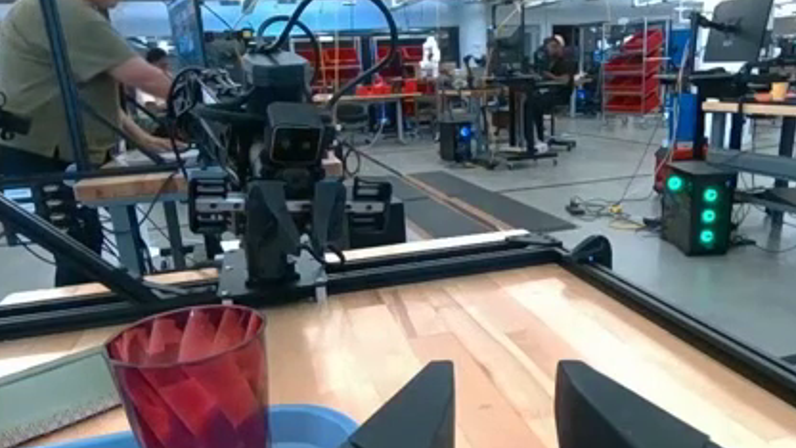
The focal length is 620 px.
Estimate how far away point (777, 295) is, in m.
2.724
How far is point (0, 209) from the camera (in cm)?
71.8
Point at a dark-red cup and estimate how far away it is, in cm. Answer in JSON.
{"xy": [182, 343], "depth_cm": 37.7}
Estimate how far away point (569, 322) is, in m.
0.632
